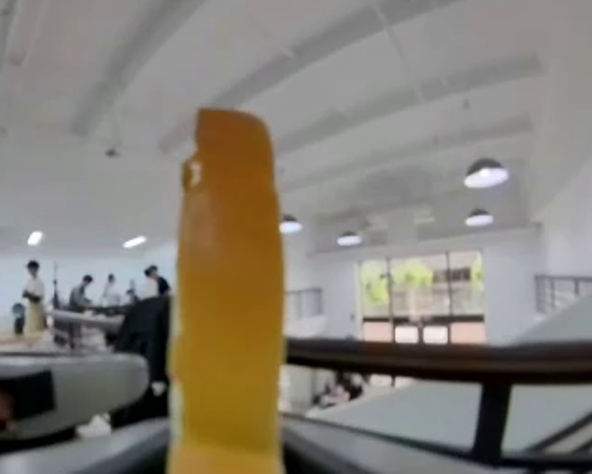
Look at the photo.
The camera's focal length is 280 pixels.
The spot at (280,68) is it farther from camera than the spot at (349,130)? No
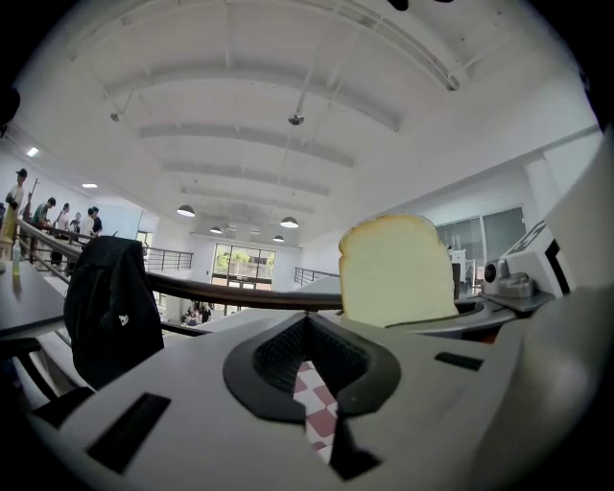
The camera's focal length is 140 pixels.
The spot at (241,222) is it farther from camera than the spot at (211,183)? Yes
